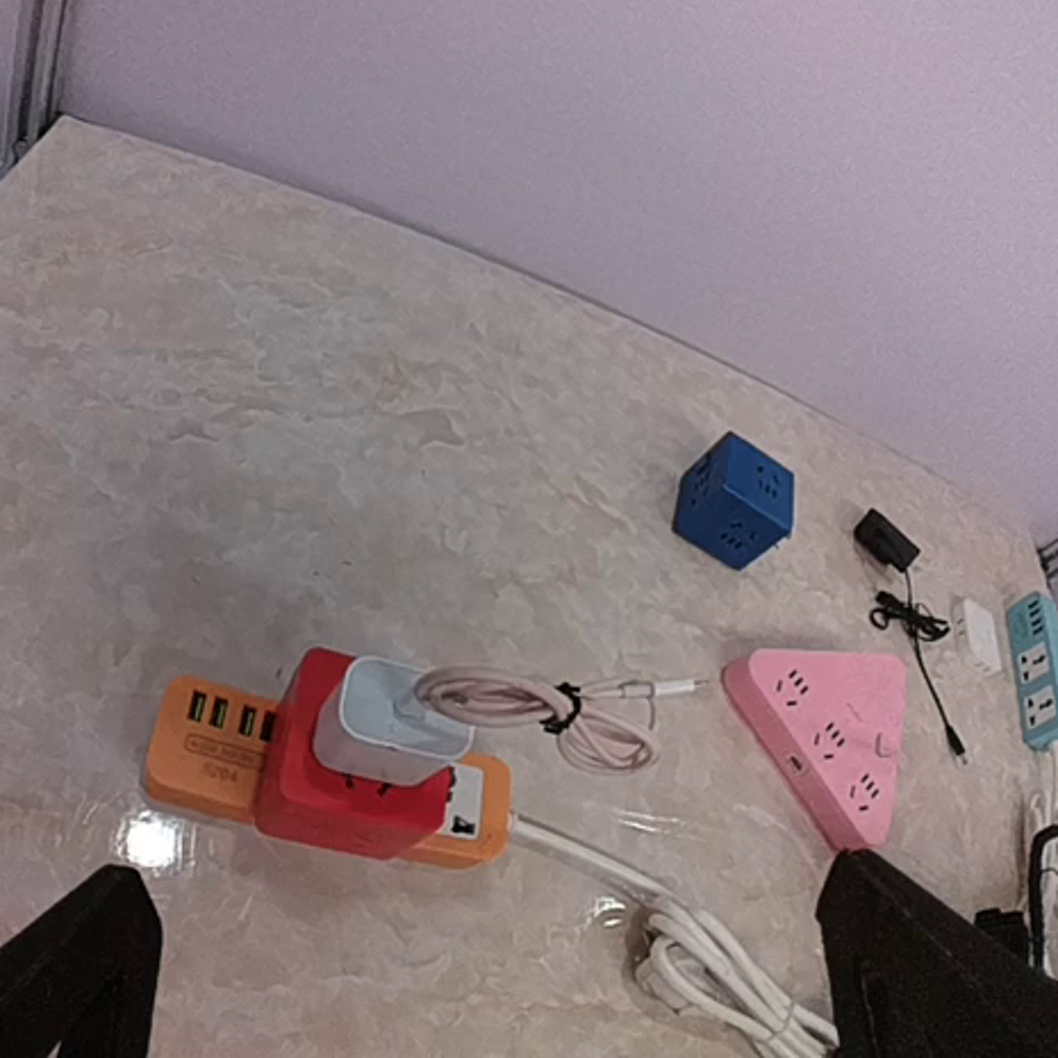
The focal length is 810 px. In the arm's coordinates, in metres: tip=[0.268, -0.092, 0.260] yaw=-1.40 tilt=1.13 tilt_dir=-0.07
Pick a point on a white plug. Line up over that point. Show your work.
White plug: at (387, 724)
Where the gripper would land: (211, 968)
Error right in the image ~ 0.029 m
Error up in the image ~ 0.072 m
Image right, in the arm's axes = (cos(yaw), sin(yaw)) = (cos(-1.40), sin(-1.40)) = (0.170, -0.985)
Image up, in the arm's axes = (-sin(yaw), cos(yaw)) = (0.985, 0.170)
Move = error right * image right + error up * image up = 0.029 * (0.170, -0.985) + 0.072 * (0.985, 0.170) = (0.076, -0.016) m
Target = tip + move = (0.268, -0.092) + (0.076, -0.016) = (0.344, -0.108) m
Distance to move = sqrt(0.076**2 + (-0.016)**2) = 0.078 m
Lined up already (within 0.02 m)? 0.078 >= 0.02, so no
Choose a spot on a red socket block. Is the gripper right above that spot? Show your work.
Red socket block: at (342, 792)
Where the gripper would land: (211, 968)
Error right in the image ~ 0.028 m
Error up in the image ~ 0.060 m
Image right, in the arm's axes = (cos(yaw), sin(yaw)) = (cos(-1.40), sin(-1.40)) = (0.170, -0.985)
Image up, in the arm's axes = (-sin(yaw), cos(yaw)) = (0.985, 0.170)
Move = error right * image right + error up * image up = 0.028 * (0.170, -0.985) + 0.060 * (0.985, 0.170) = (0.064, -0.017) m
Target = tip + move = (0.268, -0.092) + (0.064, -0.017) = (0.332, -0.109) m
Distance to move = sqrt(0.064**2 + (-0.017)**2) = 0.066 m
Lined up (within 0.02 m)? 0.066 >= 0.02, so no
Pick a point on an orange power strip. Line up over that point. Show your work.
Orange power strip: at (203, 751)
Where the gripper would land: (211, 968)
Error right in the image ~ -0.015 m
Error up in the image ~ 0.085 m
Image right, in the arm's axes = (cos(yaw), sin(yaw)) = (cos(-1.40), sin(-1.40)) = (0.170, -0.985)
Image up, in the arm's axes = (-sin(yaw), cos(yaw)) = (0.985, 0.170)
Move = error right * image right + error up * image up = -0.015 * (0.170, -0.985) + 0.085 * (0.985, 0.170) = (0.081, 0.029) m
Target = tip + move = (0.268, -0.092) + (0.081, 0.029) = (0.349, -0.063) m
Distance to move = sqrt(0.081**2 + 0.029**2) = 0.086 m
Lined up already (within 0.02 m)? 0.086 >= 0.02, so no
